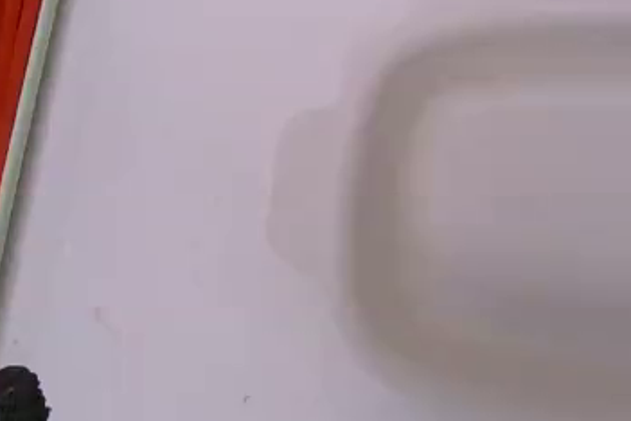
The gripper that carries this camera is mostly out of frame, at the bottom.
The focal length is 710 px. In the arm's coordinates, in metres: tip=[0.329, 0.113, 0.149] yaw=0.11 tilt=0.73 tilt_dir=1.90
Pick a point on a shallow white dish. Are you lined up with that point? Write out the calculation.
Shallow white dish: at (612, 209)
Spot straight below the gripper: (477, 355)
Error right in the image ≈ 0.054 m
Error up in the image ≈ 0.054 m
Image right, in the arm's axes = (cos(yaw), sin(yaw)) = (cos(0.11), sin(0.11)) = (0.994, 0.110)
Image up, in the arm's axes = (-sin(yaw), cos(yaw)) = (-0.110, 0.994)
Move = error right · image right + error up · image up = 0.054 · (0.994, 0.110) + 0.054 · (-0.110, 0.994) = (0.048, 0.060) m
Target = tip + move = (0.329, 0.113) + (0.048, 0.060) = (0.377, 0.173) m
Length of the move = √(0.048² + 0.060²) = 0.077 m
Lined up (within 0.02 m)? 0.077 ≥ 0.02, so no
